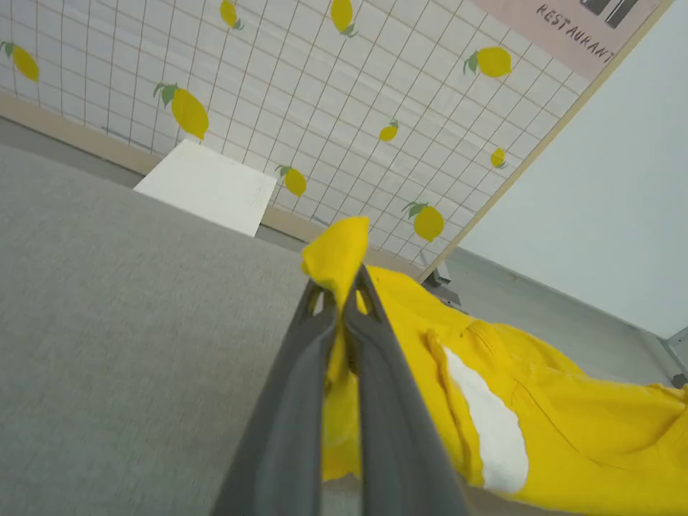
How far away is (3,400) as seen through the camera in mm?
148

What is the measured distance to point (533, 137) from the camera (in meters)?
0.717

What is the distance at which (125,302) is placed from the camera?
0.682 ft

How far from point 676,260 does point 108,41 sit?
1680 mm

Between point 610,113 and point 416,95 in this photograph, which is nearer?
point 416,95

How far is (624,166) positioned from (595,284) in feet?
1.521

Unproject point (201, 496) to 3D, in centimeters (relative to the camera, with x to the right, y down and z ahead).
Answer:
(-6.6, 11.1, 16.0)

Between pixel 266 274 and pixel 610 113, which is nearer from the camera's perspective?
pixel 266 274

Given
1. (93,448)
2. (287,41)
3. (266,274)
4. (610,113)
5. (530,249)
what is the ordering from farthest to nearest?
(530,249)
(610,113)
(287,41)
(266,274)
(93,448)

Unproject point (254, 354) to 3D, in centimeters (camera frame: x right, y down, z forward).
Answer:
(-5.7, 6.2, 22.5)

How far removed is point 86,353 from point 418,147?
2.268 ft

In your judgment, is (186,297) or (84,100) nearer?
(186,297)

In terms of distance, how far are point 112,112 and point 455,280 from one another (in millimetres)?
1016

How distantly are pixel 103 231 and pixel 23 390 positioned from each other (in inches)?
4.70

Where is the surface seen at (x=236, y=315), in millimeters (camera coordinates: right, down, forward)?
(-74, 39, 240)

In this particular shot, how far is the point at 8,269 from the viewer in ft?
0.621

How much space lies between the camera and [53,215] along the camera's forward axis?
230 mm

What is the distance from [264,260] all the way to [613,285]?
138.7 cm

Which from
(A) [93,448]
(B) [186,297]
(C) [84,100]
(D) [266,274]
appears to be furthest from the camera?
(C) [84,100]

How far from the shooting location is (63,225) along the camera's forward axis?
0.227m

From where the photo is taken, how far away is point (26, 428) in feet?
0.476

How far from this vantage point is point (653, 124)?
87.1 cm

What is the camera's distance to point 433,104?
677mm
